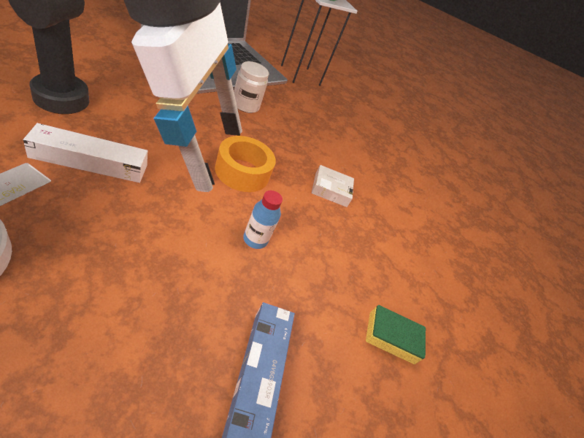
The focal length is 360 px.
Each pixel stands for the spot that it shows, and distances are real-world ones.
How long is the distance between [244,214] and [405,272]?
328mm

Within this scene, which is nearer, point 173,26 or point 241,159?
point 173,26

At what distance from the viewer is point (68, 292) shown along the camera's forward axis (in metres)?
0.457

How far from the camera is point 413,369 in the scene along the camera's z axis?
55.1 cm

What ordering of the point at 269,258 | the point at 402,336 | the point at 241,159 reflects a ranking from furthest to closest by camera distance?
the point at 241,159
the point at 269,258
the point at 402,336

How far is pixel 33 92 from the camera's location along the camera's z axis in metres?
0.630

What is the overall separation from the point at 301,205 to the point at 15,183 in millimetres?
469

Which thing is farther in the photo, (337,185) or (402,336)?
(337,185)

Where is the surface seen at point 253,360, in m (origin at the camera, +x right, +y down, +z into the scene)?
(-0.047, 0.175, 0.438)

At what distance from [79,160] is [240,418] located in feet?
1.520

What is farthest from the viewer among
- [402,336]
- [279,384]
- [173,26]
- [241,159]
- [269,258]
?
[241,159]

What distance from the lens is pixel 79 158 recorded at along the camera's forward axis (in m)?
0.573

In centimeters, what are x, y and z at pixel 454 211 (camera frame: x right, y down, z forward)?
(40.5, -1.9, 88.6)

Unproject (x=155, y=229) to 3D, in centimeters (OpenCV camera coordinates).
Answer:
(-21.5, 1.7, 56.2)

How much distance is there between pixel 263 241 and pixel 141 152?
25.8 cm

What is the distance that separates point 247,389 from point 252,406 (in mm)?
19

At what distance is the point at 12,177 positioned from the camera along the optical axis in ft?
1.764

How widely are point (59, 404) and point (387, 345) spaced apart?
42.7 cm

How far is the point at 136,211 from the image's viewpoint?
572 millimetres

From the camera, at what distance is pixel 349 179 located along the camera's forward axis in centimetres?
77.8

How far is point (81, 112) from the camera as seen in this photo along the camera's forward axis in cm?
67.7

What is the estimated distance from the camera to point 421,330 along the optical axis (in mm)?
569
